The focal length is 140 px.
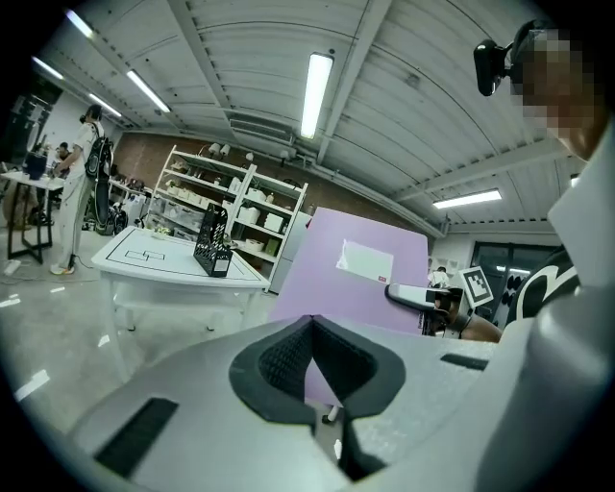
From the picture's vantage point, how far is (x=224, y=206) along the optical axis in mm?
2330

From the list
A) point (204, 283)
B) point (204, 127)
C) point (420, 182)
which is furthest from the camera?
point (204, 127)

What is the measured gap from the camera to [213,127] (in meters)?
2.674

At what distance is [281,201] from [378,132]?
2.219 m

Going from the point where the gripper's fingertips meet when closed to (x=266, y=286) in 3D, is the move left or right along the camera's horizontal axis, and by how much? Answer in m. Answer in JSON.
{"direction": "left", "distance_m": 0.249}

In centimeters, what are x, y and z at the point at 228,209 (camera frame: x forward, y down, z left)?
(233.5, -61.1, 142.0)

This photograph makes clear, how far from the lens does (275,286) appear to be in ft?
8.261

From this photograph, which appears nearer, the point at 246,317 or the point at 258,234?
the point at 246,317

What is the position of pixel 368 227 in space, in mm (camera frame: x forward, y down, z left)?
(276, -35, -119)

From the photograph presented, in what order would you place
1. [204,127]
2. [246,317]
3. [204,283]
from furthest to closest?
[204,127]
[246,317]
[204,283]

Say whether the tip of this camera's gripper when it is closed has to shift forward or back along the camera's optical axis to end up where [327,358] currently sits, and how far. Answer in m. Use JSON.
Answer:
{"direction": "back", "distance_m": 0.029}

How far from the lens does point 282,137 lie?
2269 millimetres

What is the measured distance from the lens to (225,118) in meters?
2.039

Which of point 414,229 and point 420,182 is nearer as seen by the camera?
point 420,182

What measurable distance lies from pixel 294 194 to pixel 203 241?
7.650 ft

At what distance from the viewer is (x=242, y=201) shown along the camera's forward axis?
243.7 centimetres

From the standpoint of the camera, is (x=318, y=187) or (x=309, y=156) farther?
(x=318, y=187)

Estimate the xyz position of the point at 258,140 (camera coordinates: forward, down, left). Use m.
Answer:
(2.460, -2.080, 1.017)

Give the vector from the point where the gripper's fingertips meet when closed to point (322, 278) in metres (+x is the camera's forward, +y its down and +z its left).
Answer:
(0.129, 0.003, -0.015)

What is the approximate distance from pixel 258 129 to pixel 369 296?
10.416ft

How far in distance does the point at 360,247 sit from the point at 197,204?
3.044m

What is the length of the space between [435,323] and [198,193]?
4.033 m

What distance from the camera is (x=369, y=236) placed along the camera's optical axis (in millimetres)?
267

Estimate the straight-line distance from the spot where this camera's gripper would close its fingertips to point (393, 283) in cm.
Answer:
16.5

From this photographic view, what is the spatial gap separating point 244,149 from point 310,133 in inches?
75.53

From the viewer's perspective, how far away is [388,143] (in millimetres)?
1815

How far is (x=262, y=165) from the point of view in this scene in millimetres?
2989
